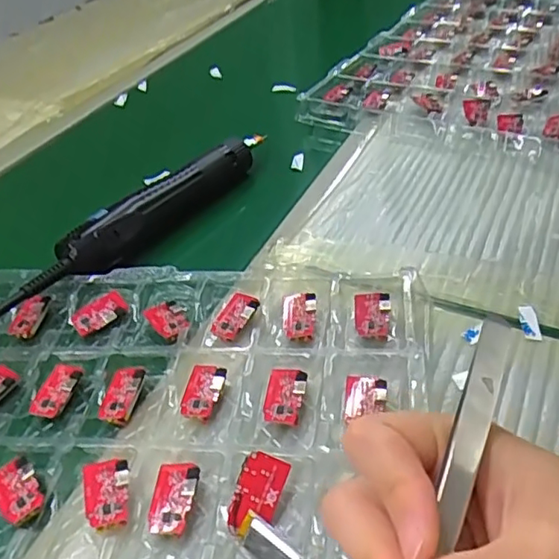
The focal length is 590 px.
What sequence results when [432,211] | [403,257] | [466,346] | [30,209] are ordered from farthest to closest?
[30,209] > [432,211] > [403,257] > [466,346]

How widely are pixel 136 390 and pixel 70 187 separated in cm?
41.4

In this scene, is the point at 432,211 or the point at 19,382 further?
the point at 432,211

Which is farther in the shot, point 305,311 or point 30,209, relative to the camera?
point 30,209

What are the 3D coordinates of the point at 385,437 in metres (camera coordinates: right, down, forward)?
(0.030, 0.045, 0.167)

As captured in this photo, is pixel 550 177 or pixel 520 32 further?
pixel 520 32

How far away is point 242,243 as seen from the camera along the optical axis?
1.773 feet

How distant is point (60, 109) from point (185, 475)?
52.4 cm

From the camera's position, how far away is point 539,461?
17.2cm

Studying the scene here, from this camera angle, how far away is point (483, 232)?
16.78 inches

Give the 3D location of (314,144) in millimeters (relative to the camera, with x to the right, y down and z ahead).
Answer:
(37, -143, 620)

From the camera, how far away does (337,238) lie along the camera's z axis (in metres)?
0.44

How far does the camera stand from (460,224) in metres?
0.44

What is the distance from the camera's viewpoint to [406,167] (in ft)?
1.72

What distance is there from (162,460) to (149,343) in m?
0.10

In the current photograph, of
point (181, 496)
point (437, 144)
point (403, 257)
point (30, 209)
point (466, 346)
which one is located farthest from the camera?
point (30, 209)

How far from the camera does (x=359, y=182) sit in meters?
0.50

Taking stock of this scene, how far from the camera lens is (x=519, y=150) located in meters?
0.50

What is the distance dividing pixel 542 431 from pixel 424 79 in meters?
0.45

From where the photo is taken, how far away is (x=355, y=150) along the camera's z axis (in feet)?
1.89

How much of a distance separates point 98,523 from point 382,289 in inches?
8.49

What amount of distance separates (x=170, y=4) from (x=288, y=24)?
23.1cm

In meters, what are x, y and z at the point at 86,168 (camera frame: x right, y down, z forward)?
(-0.221, -0.128, 0.671)
